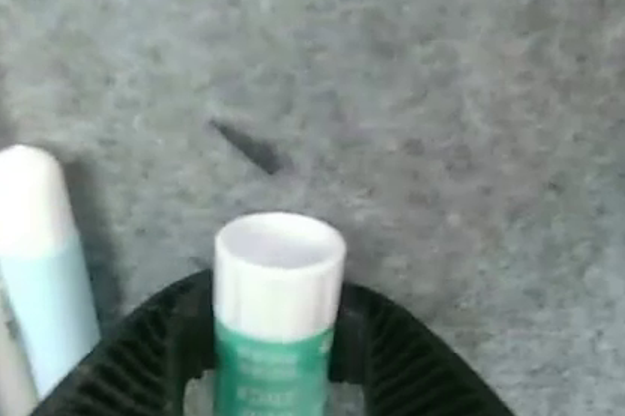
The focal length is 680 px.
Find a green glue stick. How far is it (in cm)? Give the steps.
Pixel: (274, 388)
Endpoints: (214, 388), (325, 395)
Apparent size = sqrt((325 - 214)^2 + (395 - 388)^2) = 111 px
Actual size: about 1.8 cm
Depth = focal length * actual size / apparent size = 680 * 1.8 / 111 = 11.0 cm
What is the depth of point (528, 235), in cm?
11.1
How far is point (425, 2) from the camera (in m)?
0.095
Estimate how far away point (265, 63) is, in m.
0.099
